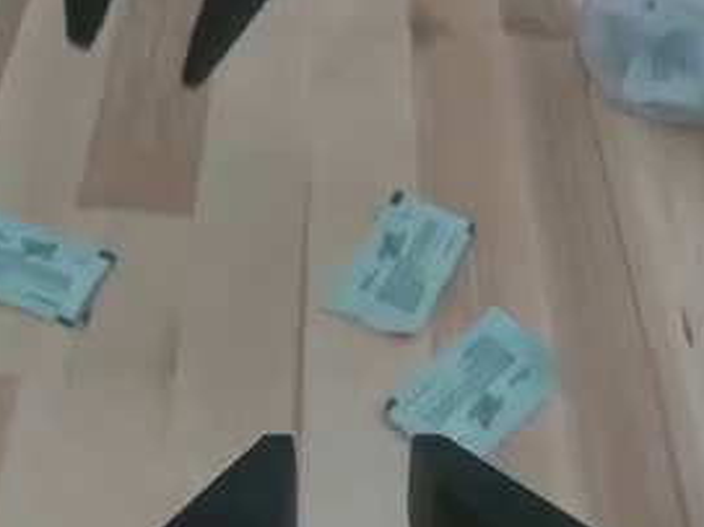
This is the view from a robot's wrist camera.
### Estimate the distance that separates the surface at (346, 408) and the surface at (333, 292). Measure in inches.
1.9 inches

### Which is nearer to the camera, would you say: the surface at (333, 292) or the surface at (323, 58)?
the surface at (333, 292)

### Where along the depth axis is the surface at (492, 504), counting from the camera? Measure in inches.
3.3 inches

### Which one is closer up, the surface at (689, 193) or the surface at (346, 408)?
the surface at (346, 408)

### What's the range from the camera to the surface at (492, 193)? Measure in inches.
13.6 inches

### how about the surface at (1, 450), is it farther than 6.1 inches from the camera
yes

